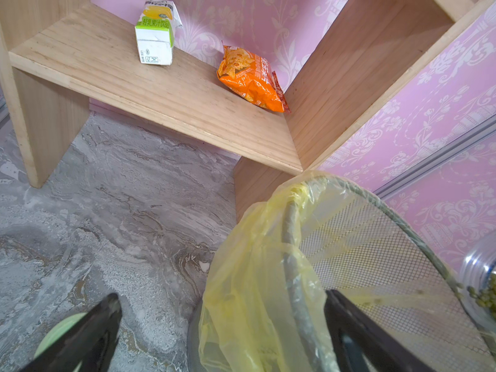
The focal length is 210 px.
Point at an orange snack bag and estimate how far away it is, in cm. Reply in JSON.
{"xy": [245, 74], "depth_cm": 34.1}
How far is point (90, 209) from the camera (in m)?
0.360
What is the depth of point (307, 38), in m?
0.445
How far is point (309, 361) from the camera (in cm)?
10.8
